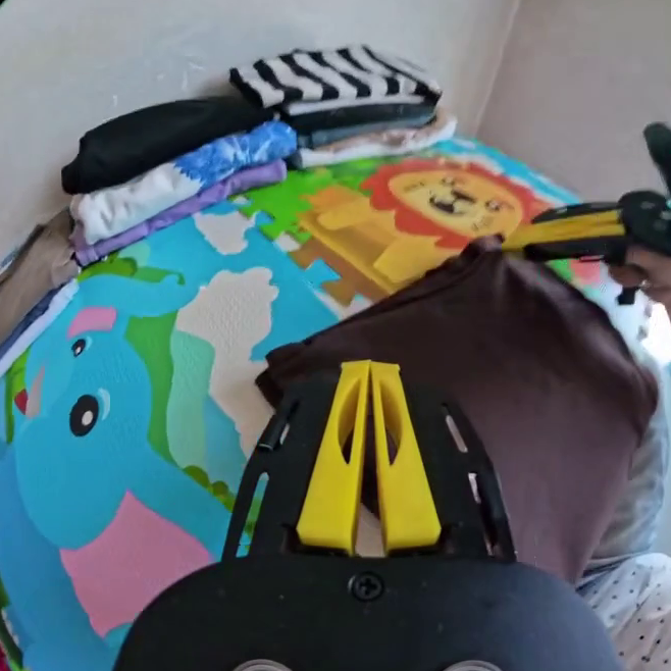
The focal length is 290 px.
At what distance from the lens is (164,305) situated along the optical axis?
33.5cm

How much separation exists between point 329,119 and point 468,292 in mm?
458

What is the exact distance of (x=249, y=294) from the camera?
0.340 metres

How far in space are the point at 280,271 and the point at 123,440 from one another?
26.3cm

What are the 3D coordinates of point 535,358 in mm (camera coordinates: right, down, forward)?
(211, 21, 257)

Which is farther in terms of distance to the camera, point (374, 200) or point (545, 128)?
point (545, 128)

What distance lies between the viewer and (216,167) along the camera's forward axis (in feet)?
1.338

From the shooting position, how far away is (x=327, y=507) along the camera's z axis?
0.210 feet

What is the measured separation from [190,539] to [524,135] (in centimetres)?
204.8

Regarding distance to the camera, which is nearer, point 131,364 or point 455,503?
point 455,503

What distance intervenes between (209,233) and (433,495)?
0.470 m

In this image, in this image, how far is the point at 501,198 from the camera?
50.4 cm

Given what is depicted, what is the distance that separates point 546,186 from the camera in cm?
58.2

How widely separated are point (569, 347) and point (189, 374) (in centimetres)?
41.6

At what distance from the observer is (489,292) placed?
299 mm

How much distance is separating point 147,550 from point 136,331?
0.240m

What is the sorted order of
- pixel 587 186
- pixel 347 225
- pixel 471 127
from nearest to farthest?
pixel 347 225, pixel 587 186, pixel 471 127

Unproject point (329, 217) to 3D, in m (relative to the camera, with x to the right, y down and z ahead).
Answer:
(-0.012, -0.185, 0.437)

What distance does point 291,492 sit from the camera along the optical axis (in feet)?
0.225

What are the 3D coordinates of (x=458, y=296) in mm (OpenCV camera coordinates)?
(136, -46, 303)

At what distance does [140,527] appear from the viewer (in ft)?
0.613

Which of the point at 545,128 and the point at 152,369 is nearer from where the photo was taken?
the point at 152,369

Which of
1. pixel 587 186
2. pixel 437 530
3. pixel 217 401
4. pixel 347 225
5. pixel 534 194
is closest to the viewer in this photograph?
pixel 437 530
